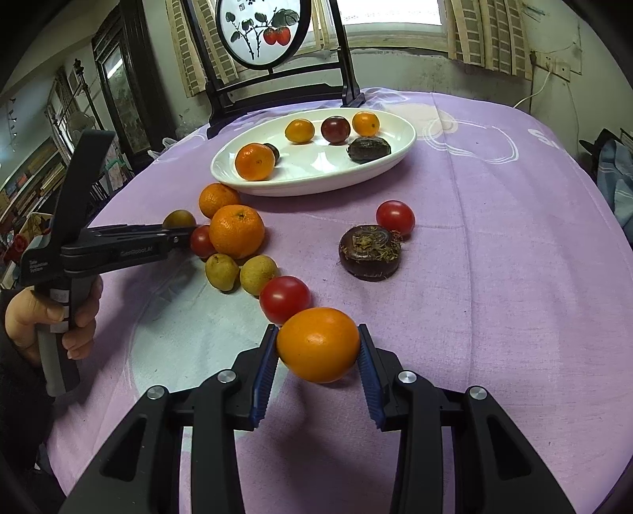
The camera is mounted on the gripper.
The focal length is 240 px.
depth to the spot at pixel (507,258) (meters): 0.14
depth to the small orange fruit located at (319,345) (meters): 0.10
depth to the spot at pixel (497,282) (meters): 0.14
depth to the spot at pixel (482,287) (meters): 0.14
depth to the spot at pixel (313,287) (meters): 0.16
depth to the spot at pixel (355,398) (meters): 0.11
